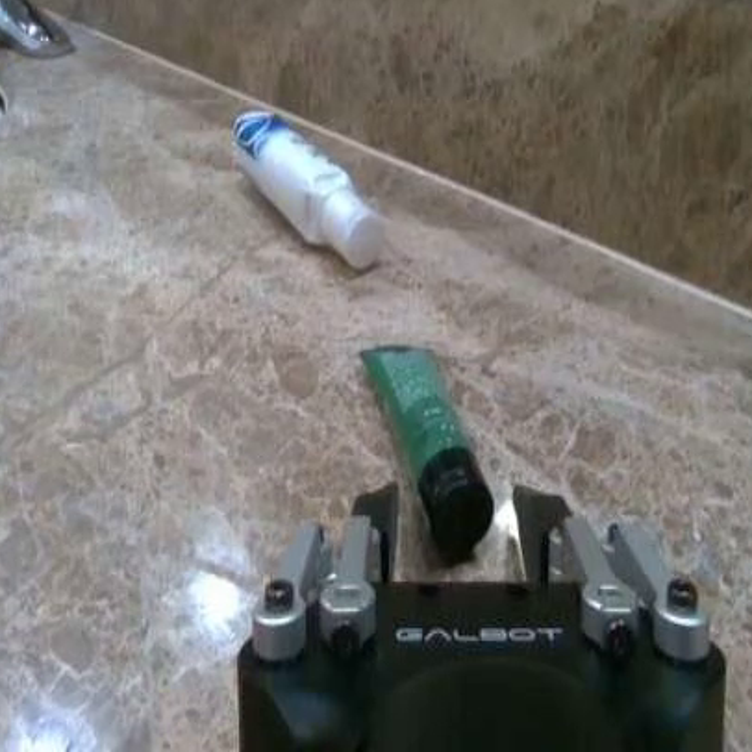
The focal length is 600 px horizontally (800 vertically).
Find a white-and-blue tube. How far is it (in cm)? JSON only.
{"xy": [306, 188], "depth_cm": 35.6}
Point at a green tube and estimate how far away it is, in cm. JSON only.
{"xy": [425, 445], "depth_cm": 22.1}
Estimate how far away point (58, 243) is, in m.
0.371
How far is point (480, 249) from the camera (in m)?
0.374
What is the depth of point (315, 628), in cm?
14.4
